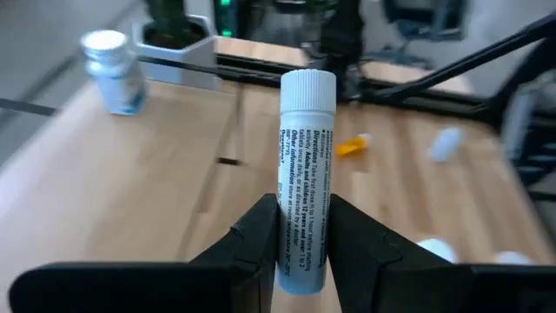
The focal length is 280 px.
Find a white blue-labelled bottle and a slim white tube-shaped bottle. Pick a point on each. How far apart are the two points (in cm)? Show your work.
White blue-labelled bottle: pixel (113, 74), depth ≈ 29.5 cm
Slim white tube-shaped bottle: pixel (304, 165), depth ≈ 9.1 cm
Gap in the image plane ≈ 20.5 cm
Depth gap = 29.5 - 9.1 = 20.4 cm
Straight-line distance = √(gap in the image plane² + depth gap²) = √(20.5² + 20.4²) = 28.9 cm
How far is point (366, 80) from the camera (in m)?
0.636
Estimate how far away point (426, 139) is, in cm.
58.3
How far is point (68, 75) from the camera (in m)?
1.871
